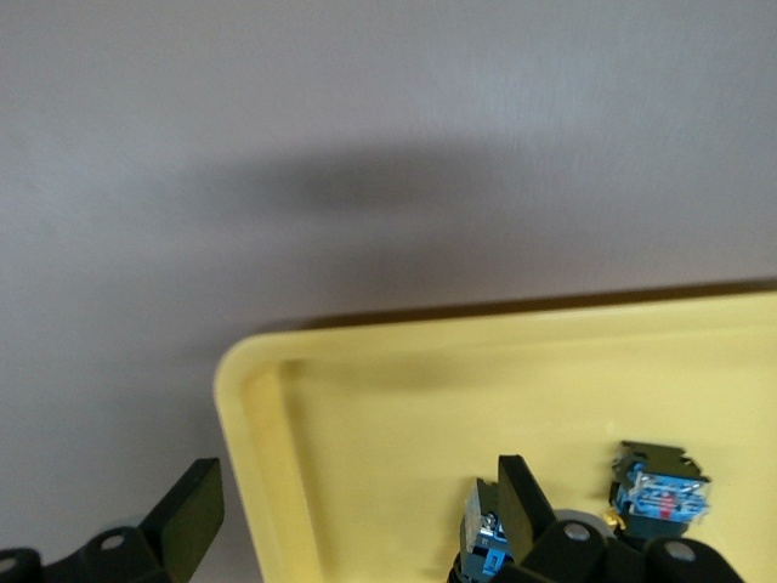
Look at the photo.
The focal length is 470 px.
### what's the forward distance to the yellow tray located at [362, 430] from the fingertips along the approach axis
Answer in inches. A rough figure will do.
The yellow tray located at [362, 430]: 4 inches.

